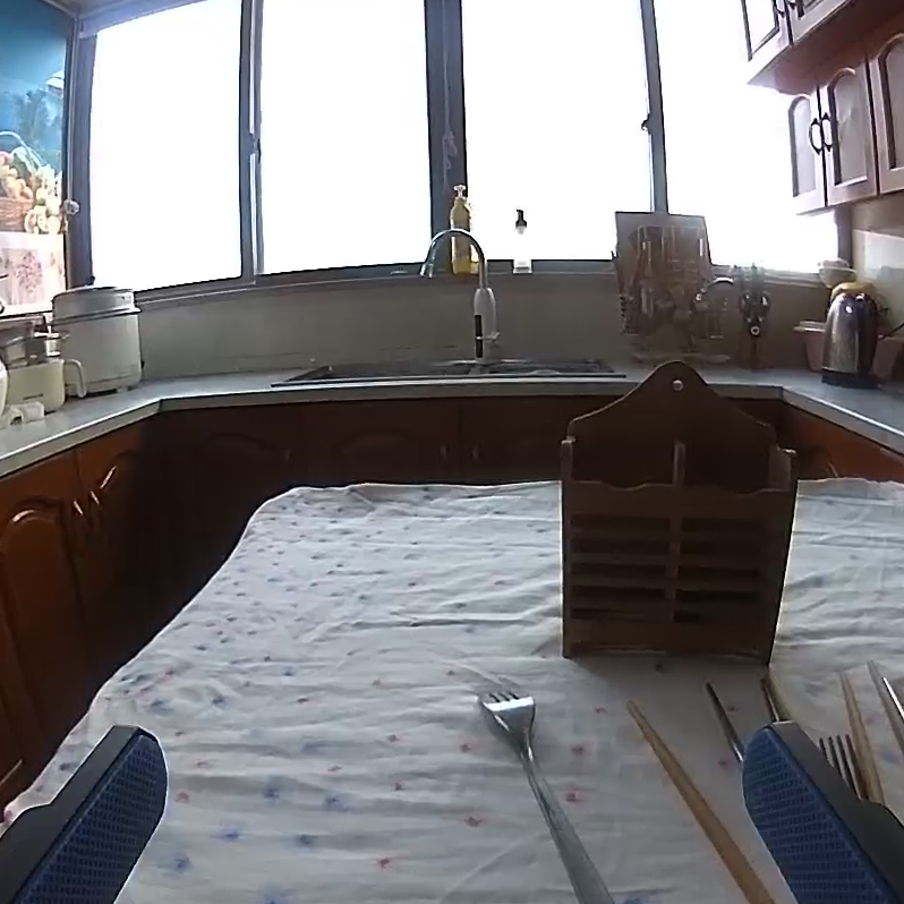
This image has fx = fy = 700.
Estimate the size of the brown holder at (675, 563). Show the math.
Actual size ~ 19.3 cm
Edge pixels: (671, 651), (682, 361)
Apparent size = sqrt((682 - 671)**2 + (651 - 361)**2) = 290 px
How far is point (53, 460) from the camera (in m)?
1.123
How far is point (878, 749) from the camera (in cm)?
32.0
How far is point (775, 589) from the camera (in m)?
0.409
